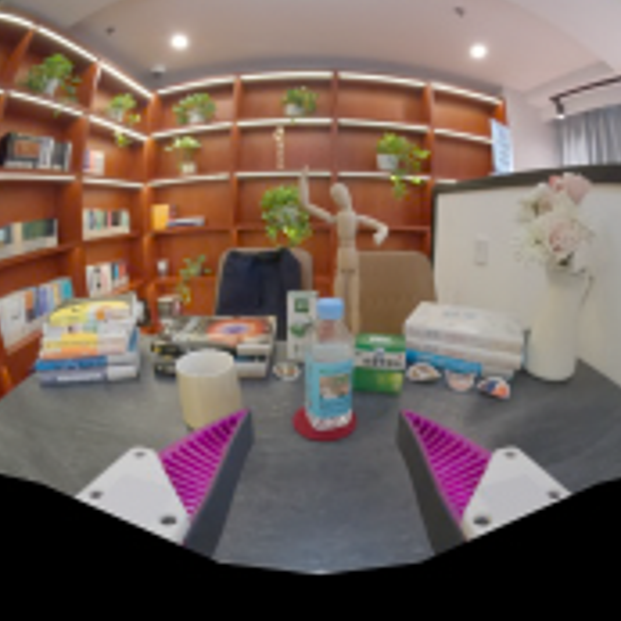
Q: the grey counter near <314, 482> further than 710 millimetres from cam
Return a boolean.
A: False
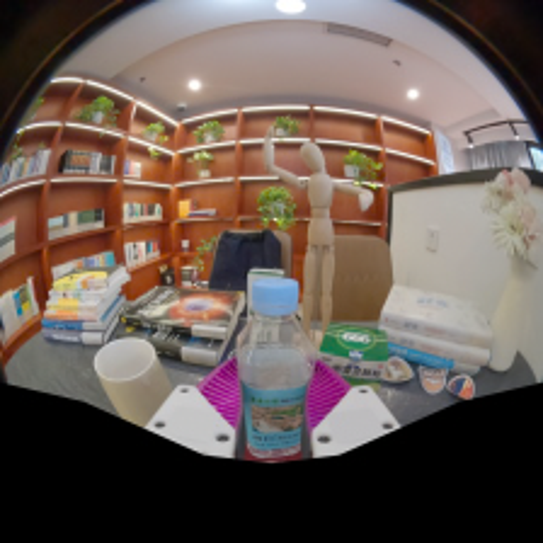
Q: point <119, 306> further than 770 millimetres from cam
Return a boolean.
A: False
